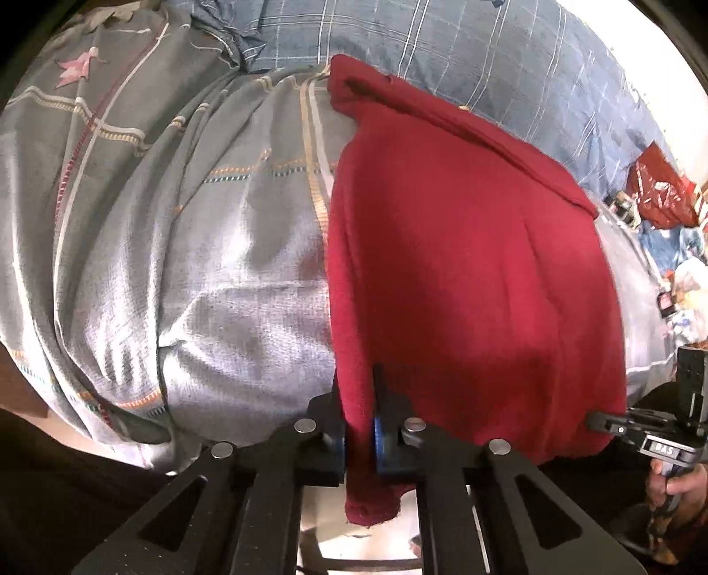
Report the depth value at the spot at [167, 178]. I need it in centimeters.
16.5
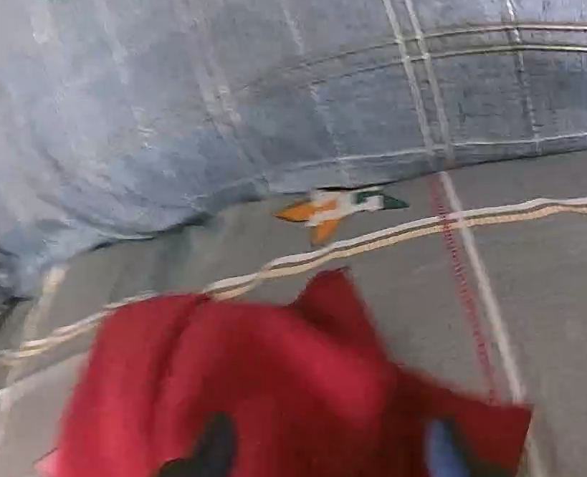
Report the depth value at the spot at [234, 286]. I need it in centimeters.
30.4
